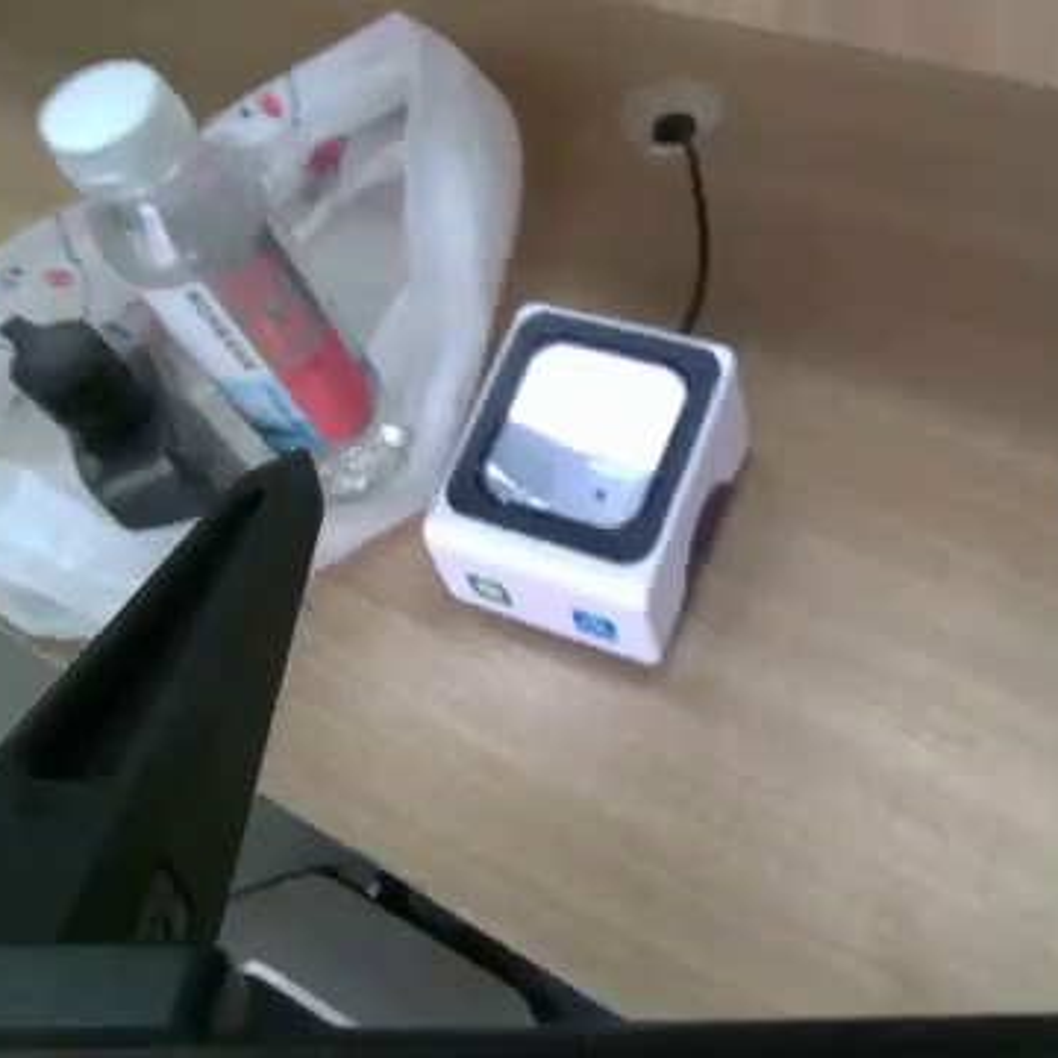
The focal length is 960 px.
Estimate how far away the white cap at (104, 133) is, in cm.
28.4
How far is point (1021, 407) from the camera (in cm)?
42.1
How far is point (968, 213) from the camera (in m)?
0.483
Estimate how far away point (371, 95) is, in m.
0.491
